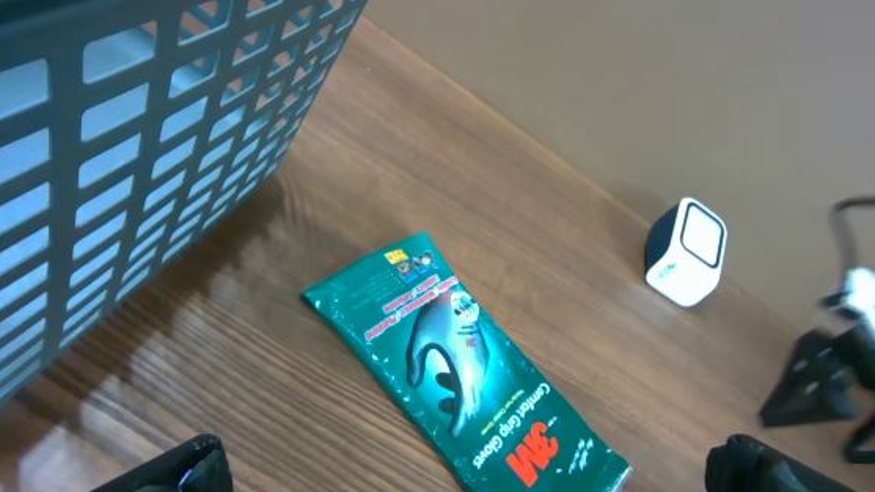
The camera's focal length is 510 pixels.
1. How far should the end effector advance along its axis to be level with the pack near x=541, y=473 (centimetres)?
23.0cm
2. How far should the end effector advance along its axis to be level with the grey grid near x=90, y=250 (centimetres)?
14.3cm
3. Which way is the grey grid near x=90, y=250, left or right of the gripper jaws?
Left
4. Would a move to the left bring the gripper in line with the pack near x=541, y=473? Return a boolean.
False
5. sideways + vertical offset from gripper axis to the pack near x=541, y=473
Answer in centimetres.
Right 5.1cm, then down 24.8cm
